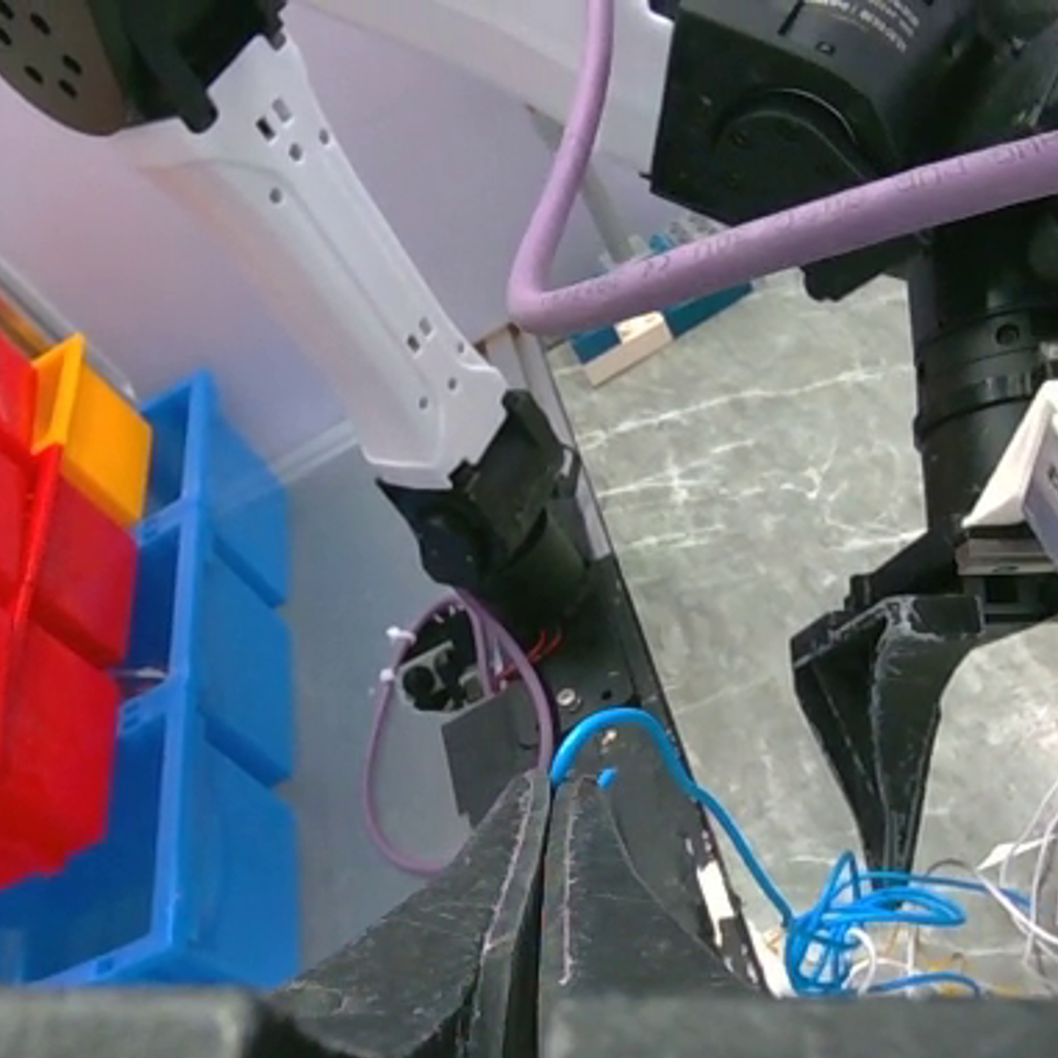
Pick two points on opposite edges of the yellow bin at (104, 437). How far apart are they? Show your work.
Real size ~ 11.1 cm
Opposite edges: (34, 361), (144, 508)
Apparent size = sqrt((144 - 34)**2 + (508 - 361)**2) = 184 px
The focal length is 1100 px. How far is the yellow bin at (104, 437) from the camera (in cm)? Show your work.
Distance from the camera = focal length * real size / apparent size = 1100 * 11.1 / 184 = 66.4 cm
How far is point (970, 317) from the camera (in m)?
0.28
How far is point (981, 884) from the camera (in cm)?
45.3
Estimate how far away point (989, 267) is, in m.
0.28
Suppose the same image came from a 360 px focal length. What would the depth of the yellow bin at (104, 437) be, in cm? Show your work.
Distance from the camera = focal length * real size / apparent size = 360 * 11.1 / 184 = 21.7 cm
